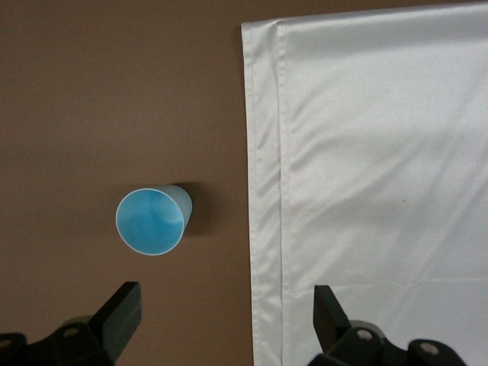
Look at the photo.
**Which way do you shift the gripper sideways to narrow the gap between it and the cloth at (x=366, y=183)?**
right

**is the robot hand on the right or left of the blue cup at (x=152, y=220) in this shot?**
right

